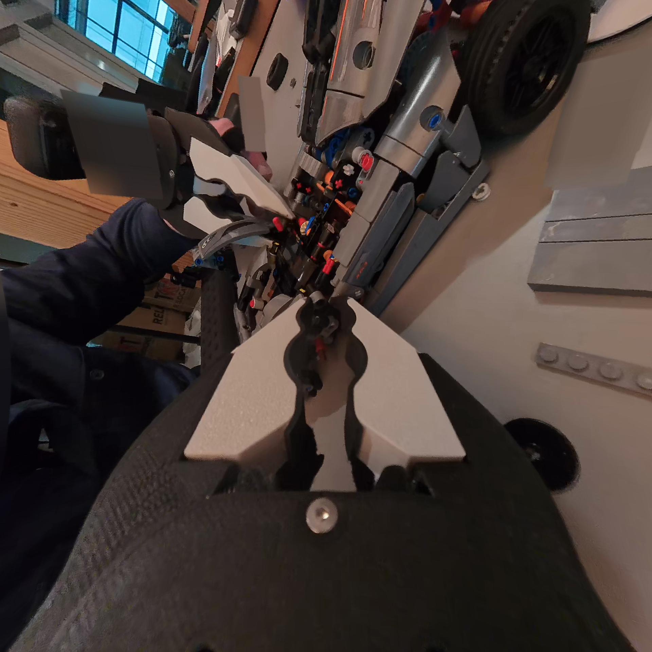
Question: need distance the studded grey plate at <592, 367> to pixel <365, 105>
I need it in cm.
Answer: 13.0

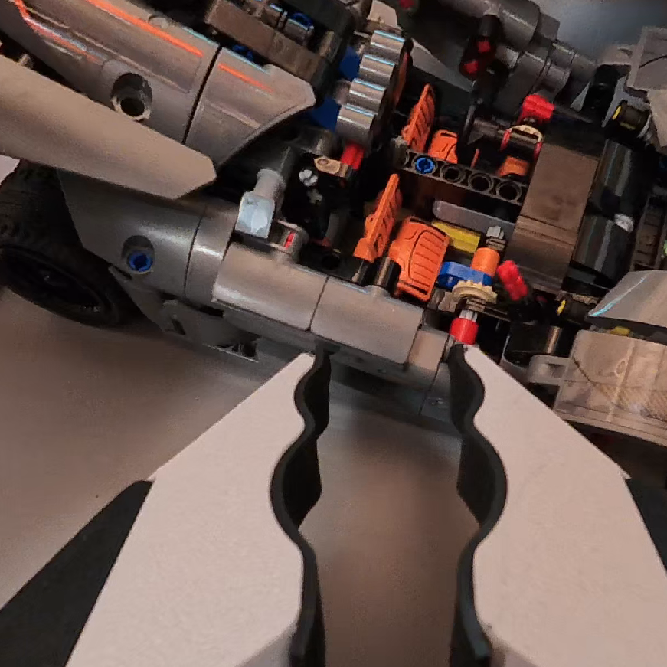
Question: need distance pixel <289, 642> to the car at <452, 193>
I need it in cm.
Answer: 13.5

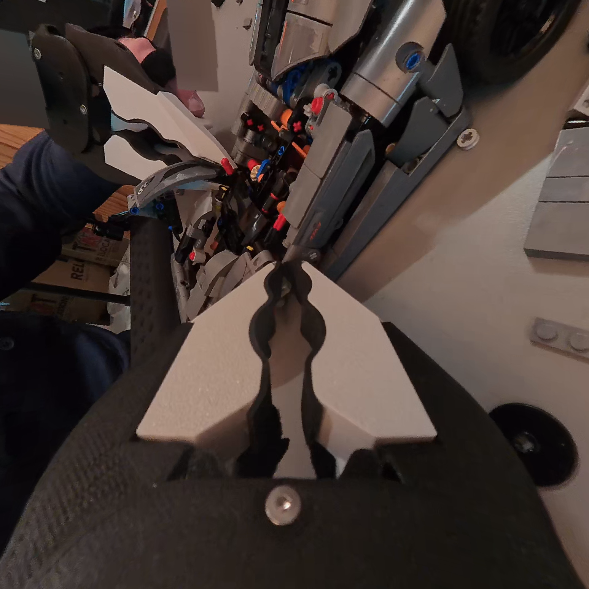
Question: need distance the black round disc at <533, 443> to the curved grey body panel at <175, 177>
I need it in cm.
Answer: 21.7

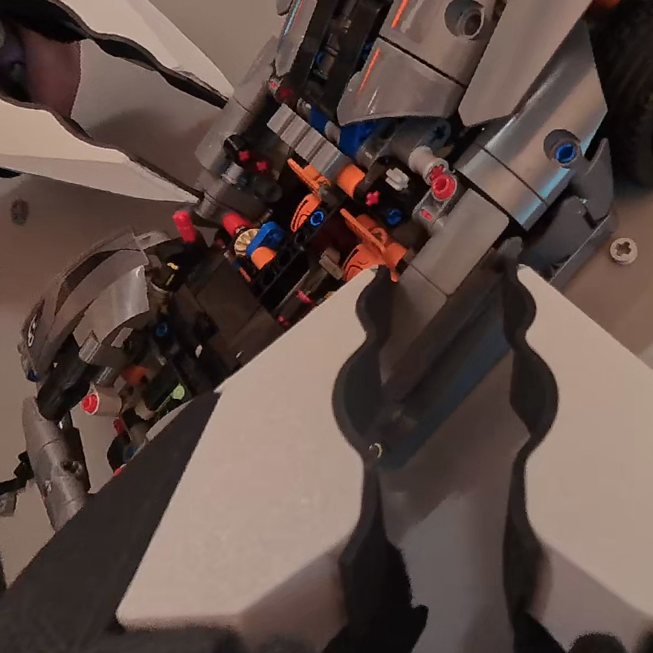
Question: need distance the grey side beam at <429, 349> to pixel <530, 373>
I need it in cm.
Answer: 5.4

